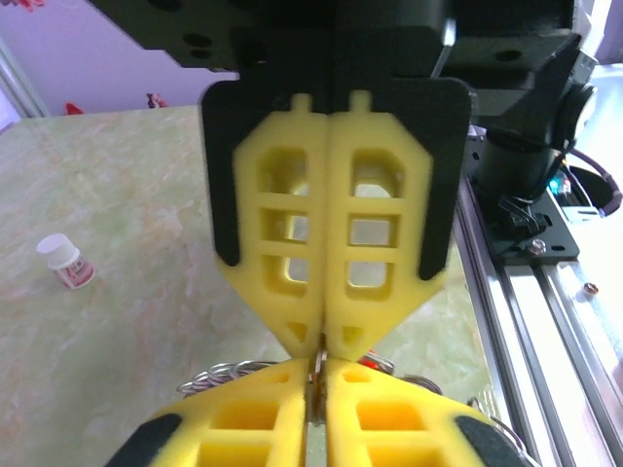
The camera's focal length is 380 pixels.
est. length of the small white bottle = 5.5 cm
viewer distance to the small white bottle = 34.8 cm
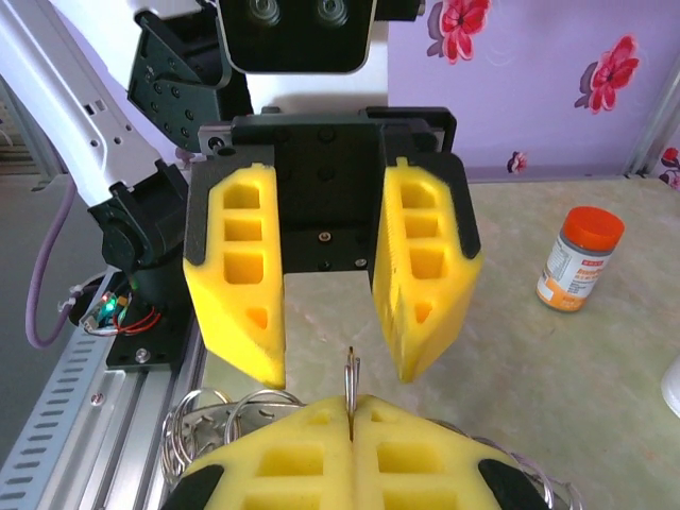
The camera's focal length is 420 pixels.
est. length of the pill bottle at <591, 233> = 11.4 cm
viewer distance to the pill bottle at <591, 233> = 39.1 cm
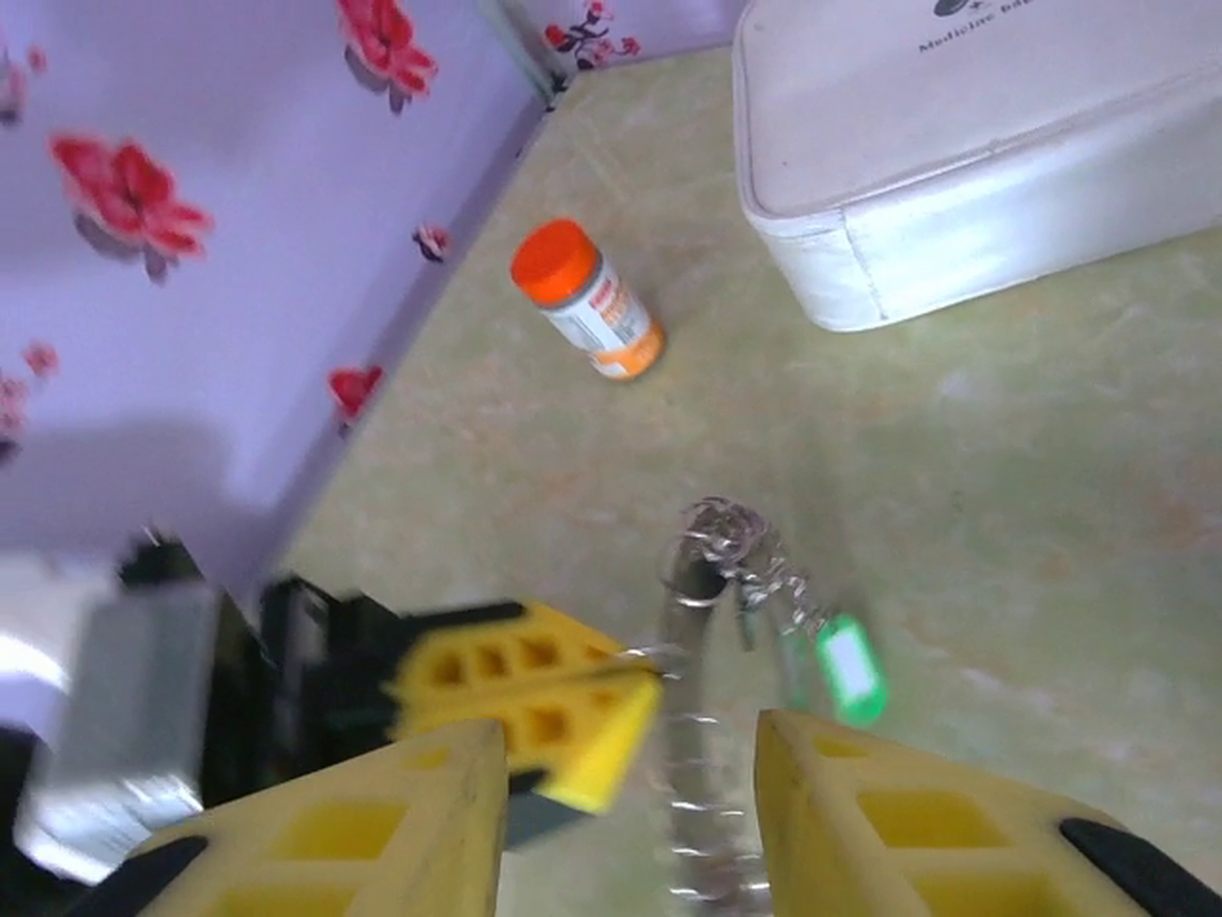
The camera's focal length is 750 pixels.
viewer distance to the pill bottle = 42.9 cm
